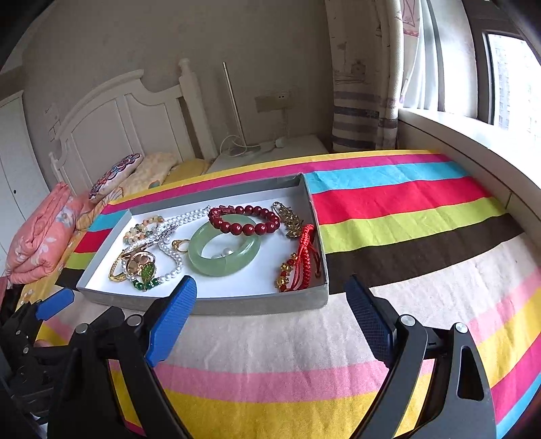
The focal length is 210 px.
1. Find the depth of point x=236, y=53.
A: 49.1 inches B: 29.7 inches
B: 29.7 inches
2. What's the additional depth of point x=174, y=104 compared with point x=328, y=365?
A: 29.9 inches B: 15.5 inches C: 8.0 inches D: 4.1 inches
A: 29.9 inches
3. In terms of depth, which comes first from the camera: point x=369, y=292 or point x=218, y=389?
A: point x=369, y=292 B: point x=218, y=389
A: point x=369, y=292
